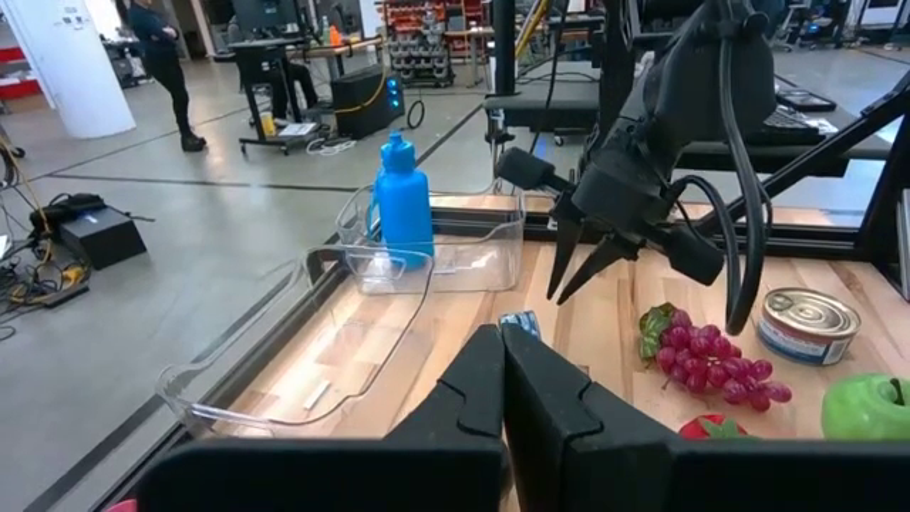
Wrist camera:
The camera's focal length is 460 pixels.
If x runs from the photo's left edge rightward, is the red strawberry near (713, 425)'s x minus the green apple's x negative? Yes.
Counting the green apple and the red strawberry near (713, 425), how many lie further left in the image than the red strawberry near (713, 425): none or one? None.
